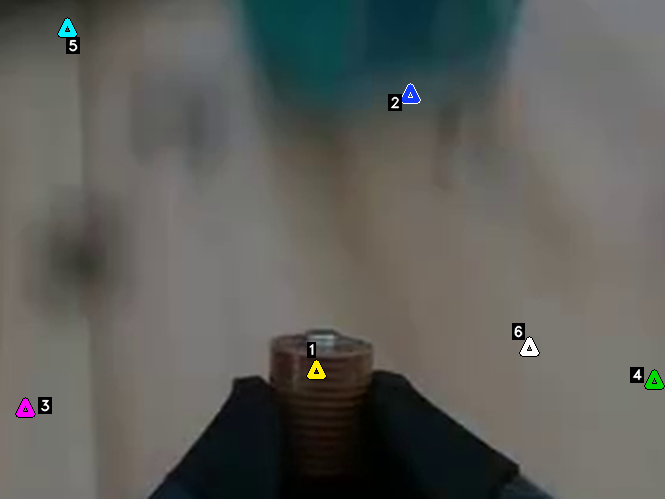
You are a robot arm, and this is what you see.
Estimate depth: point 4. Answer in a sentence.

It's roughly 30.9 cm from the lens.

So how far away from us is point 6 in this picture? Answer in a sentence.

The depth is 32.3 cm.

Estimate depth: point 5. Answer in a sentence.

I'd say 52.6 cm.

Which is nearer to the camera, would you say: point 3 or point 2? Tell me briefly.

Point 3, by the look of it.

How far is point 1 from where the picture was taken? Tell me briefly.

Estimated at 9.4 cm.

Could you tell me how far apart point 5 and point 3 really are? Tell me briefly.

Estimated: 30.9 cm.

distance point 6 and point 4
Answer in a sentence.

The distance is about 4.6 cm.

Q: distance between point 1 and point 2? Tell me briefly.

Around 35.5 cm.

